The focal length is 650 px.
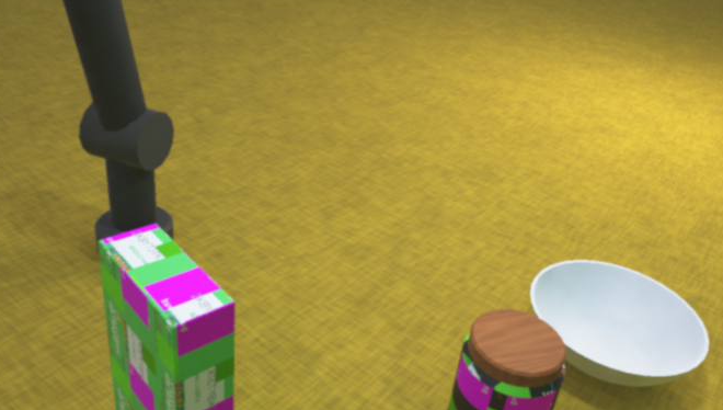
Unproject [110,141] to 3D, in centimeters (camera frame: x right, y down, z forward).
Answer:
(-24.6, -6.2, 64.9)

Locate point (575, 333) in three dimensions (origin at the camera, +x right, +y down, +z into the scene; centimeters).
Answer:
(22.7, 13.7, 68.2)

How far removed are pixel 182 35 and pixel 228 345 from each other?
115.7cm

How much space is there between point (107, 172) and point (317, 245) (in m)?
0.24

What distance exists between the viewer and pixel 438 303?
0.71 metres

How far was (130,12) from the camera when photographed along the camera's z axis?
1.53 metres

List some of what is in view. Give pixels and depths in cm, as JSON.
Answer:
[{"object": "jar", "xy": [505, 382], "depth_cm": 47.4}, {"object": "bowl", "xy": [619, 322], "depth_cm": 70.1}, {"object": "box", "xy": [167, 343], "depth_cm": 37.8}]

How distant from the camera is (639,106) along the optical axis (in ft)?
4.42

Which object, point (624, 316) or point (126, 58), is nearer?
point (126, 58)

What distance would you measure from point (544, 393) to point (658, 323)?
0.27m

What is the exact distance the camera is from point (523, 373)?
1.535 ft

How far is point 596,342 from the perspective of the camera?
0.67 meters

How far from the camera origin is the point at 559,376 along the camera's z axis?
491 mm

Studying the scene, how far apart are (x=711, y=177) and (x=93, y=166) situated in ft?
3.20

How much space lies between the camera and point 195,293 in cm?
39.1

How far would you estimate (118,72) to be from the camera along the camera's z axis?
60.6cm

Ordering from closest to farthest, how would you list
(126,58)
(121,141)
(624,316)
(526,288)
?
(126,58), (121,141), (624,316), (526,288)
